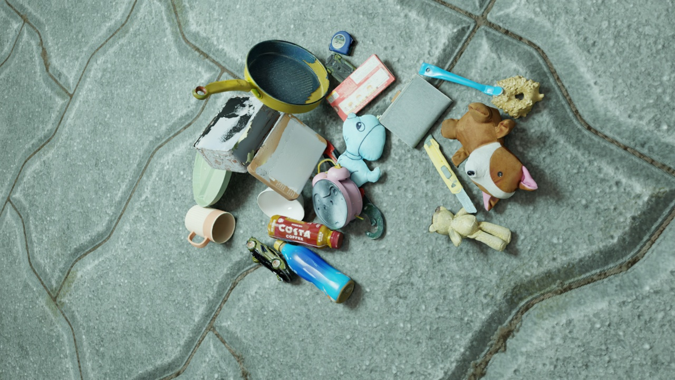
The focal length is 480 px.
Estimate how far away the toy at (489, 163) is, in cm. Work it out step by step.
Opposite edges: (469, 104), (510, 197)
True size ≈ 19.4 cm
Apparent size = √((510 - 469)² + (197 - 104)²) = 102 px
Distance from the camera = focal length · true size / apparent size = 480 · 19.4 / 102 = 91.3 cm
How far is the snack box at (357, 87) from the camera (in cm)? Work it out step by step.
Opposite edges: (334, 109), (385, 65)
True size ≈ 15.5 cm
Apparent size = √((385 - 334)² + (109 - 65)²) = 67 px
Distance from the camera = focal length · true size / apparent size = 480 · 15.5 / 67 = 111.0 cm
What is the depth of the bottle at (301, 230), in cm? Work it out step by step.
Opposite edges: (268, 224), (343, 241)
True size ≈ 17.9 cm
Apparent size = √((343 - 268)² + (241 - 224)²) = 77 px
Distance from the camera = focal length · true size / apparent size = 480 · 17.9 / 77 = 111.6 cm
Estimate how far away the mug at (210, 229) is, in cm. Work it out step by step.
Opposite edges: (184, 223), (235, 223)
True size ≈ 13.3 cm
Apparent size = 235 - 184 = 51 px
Distance from the camera = focal length · true size / apparent size = 480 · 13.3 / 51 = 125.2 cm
